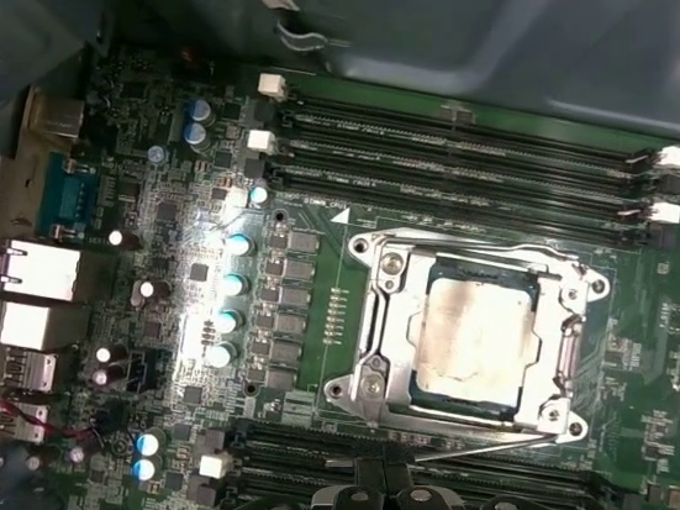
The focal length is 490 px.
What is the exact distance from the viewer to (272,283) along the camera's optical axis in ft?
0.617

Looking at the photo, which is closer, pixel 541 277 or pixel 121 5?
pixel 121 5

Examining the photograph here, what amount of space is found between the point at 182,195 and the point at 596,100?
0.159 metres

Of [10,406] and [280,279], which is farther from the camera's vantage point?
[280,279]

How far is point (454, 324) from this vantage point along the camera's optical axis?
18.0 centimetres

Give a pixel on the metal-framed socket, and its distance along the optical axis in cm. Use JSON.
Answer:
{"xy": [383, 331], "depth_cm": 18.2}

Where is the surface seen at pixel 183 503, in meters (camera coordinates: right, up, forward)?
(-0.060, -0.095, 0.184)

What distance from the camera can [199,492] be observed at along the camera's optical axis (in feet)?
0.544

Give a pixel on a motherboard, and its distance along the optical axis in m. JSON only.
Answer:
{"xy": [365, 293], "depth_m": 0.188}

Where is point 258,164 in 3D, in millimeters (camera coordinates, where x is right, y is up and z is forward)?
(-28, 31, 172)

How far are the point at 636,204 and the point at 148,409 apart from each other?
0.662 ft

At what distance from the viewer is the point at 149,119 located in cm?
19.2

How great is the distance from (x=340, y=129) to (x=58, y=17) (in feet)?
0.310

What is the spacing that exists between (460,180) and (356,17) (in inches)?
2.72

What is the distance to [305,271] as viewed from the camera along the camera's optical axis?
182 mm

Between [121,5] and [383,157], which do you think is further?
[383,157]

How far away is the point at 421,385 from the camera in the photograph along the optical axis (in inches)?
7.05

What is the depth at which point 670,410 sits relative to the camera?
0.614ft

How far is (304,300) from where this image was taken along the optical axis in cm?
18.2
